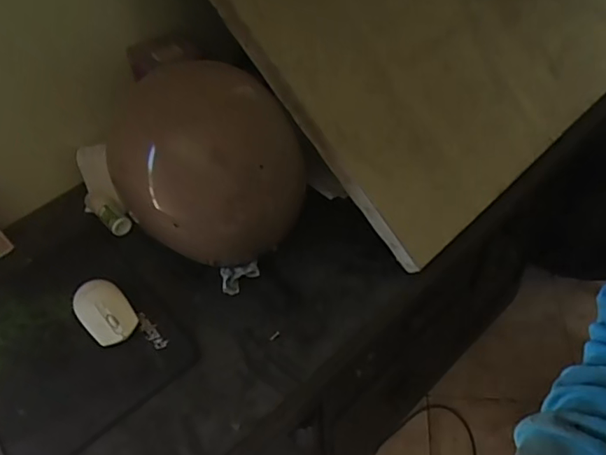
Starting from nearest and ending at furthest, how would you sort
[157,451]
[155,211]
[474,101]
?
[157,451], [155,211], [474,101]

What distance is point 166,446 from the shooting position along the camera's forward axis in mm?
585

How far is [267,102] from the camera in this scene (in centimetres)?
68.3

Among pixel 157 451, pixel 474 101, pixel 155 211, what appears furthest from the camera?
pixel 474 101

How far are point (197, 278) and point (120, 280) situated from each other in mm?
104

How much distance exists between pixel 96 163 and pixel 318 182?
34.1cm

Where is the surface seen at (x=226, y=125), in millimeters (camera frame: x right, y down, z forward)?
(-97, -129, 672)

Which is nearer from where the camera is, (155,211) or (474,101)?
(155,211)

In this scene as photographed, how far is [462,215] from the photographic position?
742 mm

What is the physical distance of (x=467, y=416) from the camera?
1.414 metres

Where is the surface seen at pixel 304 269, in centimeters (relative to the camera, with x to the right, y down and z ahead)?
(0.2, 5.8, 72.5)

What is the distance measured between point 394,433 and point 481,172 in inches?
31.98

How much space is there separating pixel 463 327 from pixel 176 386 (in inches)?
35.90

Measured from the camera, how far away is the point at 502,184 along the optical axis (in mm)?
781

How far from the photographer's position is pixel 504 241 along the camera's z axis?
3.415ft

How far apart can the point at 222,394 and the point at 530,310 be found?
3.973ft

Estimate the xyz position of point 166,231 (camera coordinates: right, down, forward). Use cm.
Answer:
(-17.0, 0.5, 66.1)

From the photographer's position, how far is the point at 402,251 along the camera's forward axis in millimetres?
689

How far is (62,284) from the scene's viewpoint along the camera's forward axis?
722 mm

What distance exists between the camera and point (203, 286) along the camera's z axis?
712 mm

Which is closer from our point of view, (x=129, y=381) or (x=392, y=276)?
(x=129, y=381)

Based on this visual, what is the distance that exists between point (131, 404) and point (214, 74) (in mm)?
408

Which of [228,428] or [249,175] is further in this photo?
[249,175]
